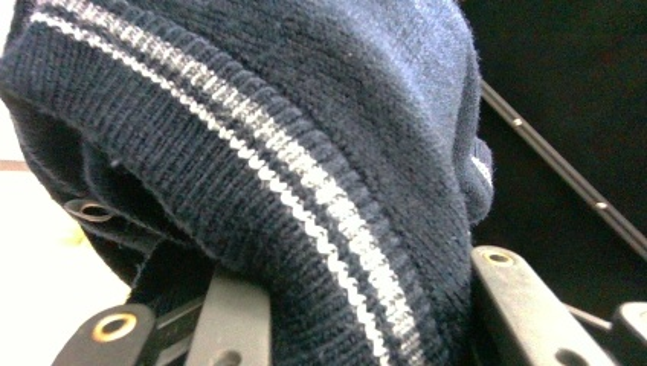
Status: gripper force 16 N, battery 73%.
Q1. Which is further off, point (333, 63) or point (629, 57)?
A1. Point (629, 57)

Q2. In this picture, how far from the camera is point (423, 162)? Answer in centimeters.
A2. 6.8 cm

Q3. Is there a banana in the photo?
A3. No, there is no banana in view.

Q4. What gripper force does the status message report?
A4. 16 N

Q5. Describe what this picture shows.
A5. A close-up of a dark blue knitted garment with whitish stripes along its ribbed band, with grey gripper fingers at the bottom edge, a bright area on the left and a dark background on the right.

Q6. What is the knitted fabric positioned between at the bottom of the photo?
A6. The gripper's fingers

